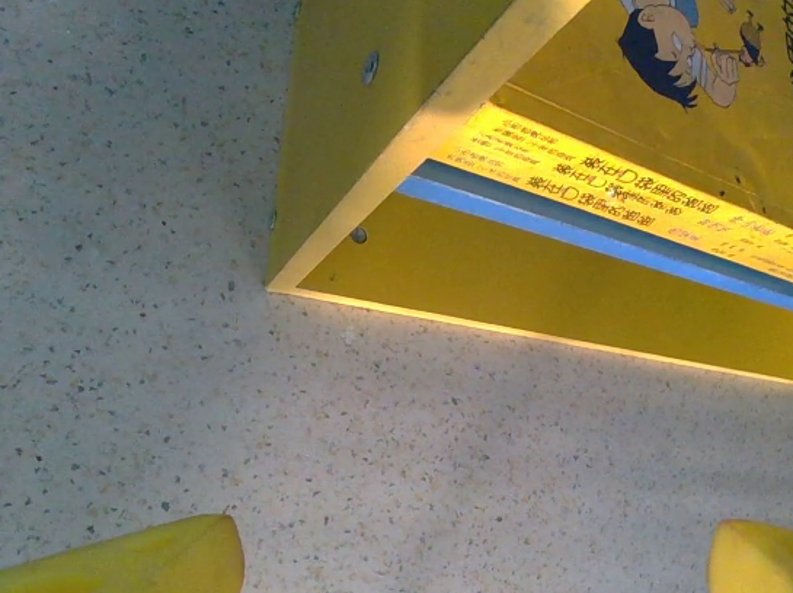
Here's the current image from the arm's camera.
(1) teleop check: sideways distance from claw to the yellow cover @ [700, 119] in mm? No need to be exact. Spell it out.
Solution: right seventy-four millimetres
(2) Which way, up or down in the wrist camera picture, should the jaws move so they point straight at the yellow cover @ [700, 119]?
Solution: up
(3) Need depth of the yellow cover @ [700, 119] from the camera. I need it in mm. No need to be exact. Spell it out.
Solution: one hundred eighty-five millimetres
